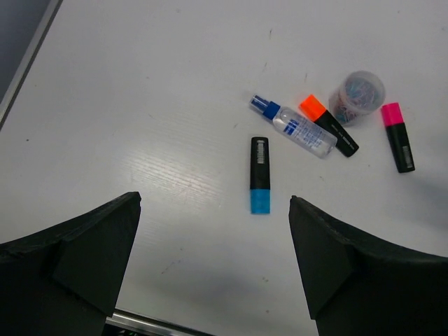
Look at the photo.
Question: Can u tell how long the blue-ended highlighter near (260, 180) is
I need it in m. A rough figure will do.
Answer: 0.10m

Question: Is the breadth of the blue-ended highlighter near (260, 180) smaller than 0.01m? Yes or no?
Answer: no

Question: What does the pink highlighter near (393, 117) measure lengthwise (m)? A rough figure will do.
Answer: 0.10m

